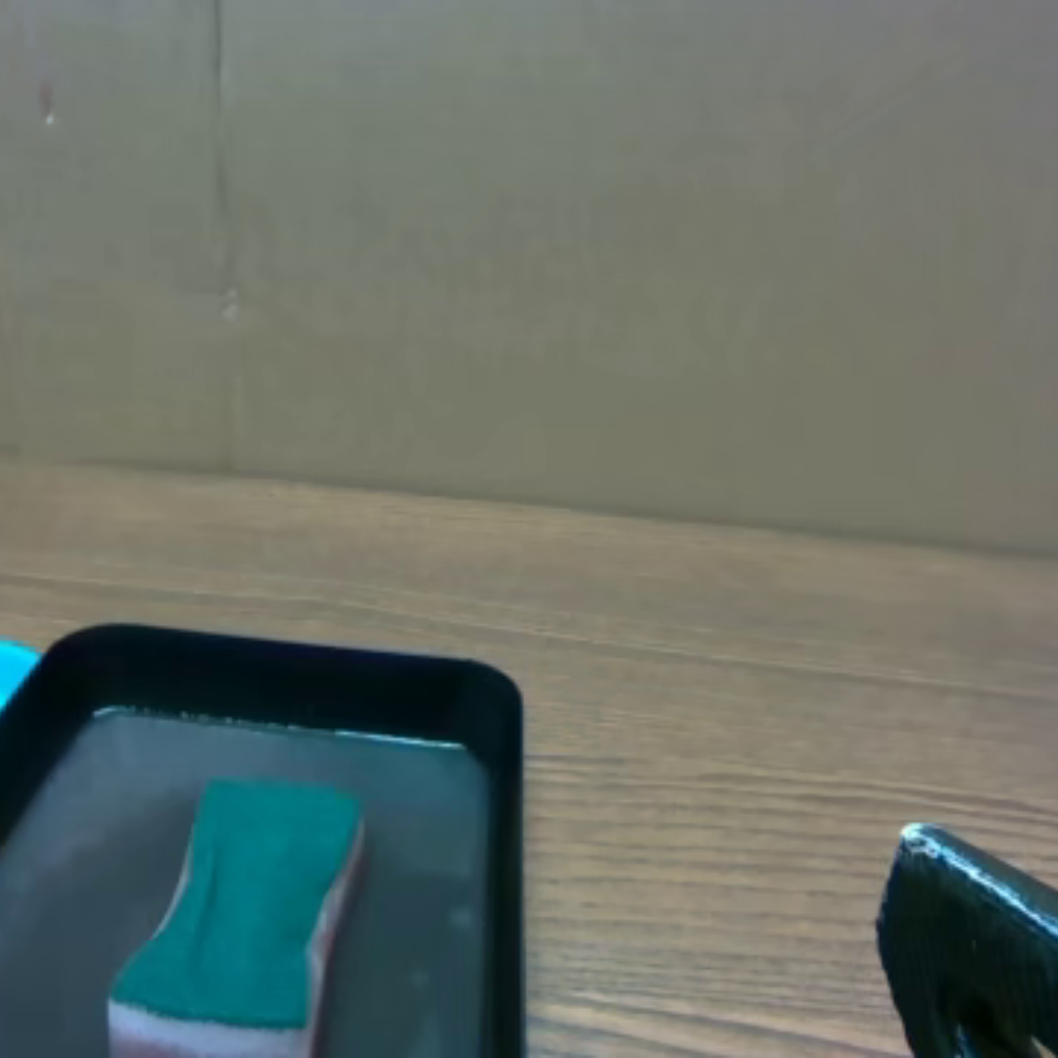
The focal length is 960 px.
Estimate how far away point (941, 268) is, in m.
0.532
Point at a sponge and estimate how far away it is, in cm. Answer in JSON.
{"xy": [216, 988], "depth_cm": 25.3}
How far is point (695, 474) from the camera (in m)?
0.605
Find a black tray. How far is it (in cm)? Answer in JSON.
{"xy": [151, 709], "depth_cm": 39.9}
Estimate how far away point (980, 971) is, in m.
0.079
